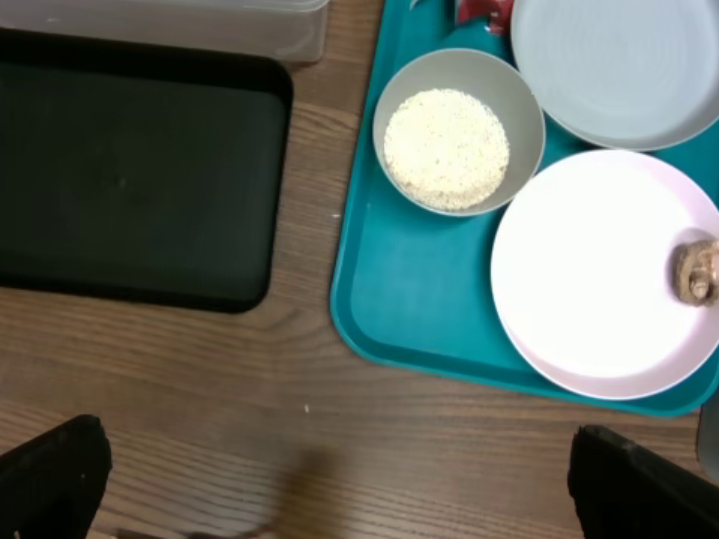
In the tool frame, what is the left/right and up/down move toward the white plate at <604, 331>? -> 0.204 metres right, 0.136 metres down.
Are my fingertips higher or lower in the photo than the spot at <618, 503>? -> Higher.
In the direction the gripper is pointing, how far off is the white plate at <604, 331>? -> 0.246 metres.
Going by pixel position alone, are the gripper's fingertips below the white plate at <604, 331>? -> Yes.
